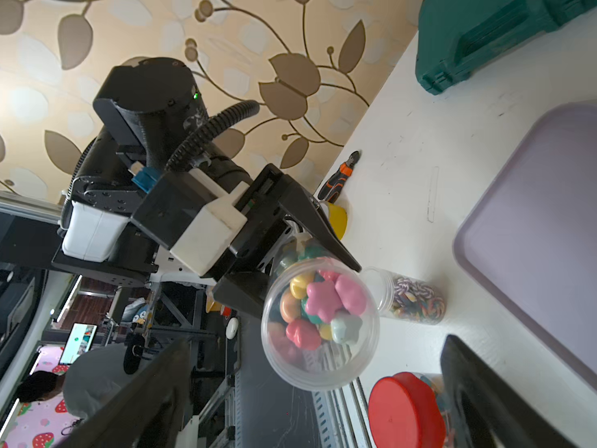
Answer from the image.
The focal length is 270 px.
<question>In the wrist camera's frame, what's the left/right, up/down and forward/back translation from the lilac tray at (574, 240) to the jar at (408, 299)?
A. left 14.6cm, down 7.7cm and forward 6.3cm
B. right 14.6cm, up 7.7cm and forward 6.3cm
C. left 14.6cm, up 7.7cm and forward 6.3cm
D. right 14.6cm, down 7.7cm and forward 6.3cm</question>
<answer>A. left 14.6cm, down 7.7cm and forward 6.3cm</answer>
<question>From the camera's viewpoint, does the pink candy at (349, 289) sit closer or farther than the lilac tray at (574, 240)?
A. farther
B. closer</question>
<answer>B. closer</answer>
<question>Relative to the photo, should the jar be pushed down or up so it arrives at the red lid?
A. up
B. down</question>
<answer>B. down</answer>
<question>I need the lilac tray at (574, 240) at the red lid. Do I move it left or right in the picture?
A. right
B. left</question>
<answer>B. left</answer>
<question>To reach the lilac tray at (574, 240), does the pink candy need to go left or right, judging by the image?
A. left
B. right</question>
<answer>B. right</answer>
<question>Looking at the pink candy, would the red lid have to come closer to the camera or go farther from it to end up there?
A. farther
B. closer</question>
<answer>B. closer</answer>
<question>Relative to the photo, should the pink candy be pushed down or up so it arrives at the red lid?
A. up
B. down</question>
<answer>B. down</answer>
